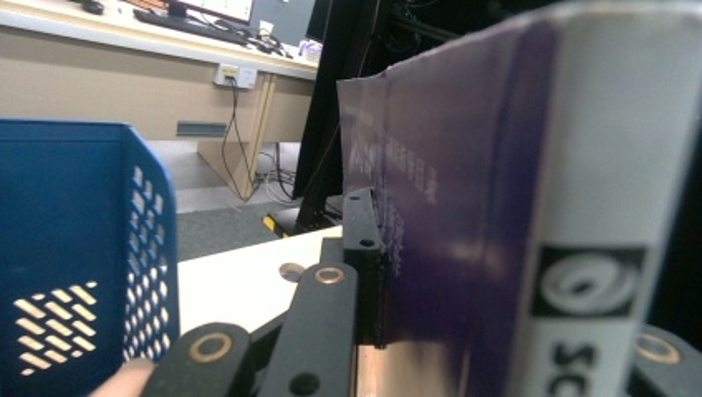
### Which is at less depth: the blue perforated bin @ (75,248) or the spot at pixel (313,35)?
the blue perforated bin @ (75,248)

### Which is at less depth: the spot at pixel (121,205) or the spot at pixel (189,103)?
the spot at pixel (121,205)

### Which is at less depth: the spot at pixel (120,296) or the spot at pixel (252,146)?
the spot at pixel (120,296)

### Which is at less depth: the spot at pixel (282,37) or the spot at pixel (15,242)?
the spot at pixel (15,242)

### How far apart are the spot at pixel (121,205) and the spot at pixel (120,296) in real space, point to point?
approx. 8.7 centimetres

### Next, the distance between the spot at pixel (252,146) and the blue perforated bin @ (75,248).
approx. 157.6 centimetres

